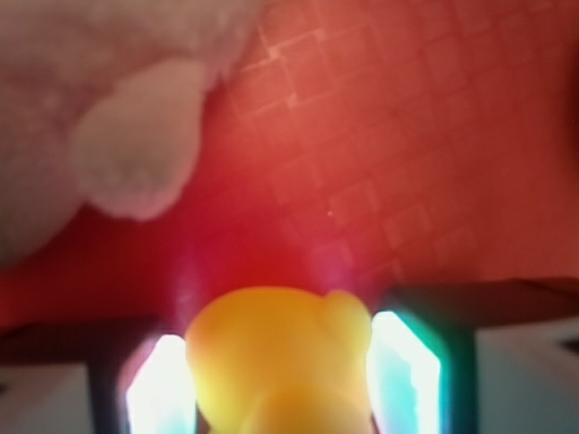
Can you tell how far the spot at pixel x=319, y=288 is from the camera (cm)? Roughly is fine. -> 8
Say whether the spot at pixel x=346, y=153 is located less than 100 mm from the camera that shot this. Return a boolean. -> true
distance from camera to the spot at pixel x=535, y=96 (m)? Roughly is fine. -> 0.08
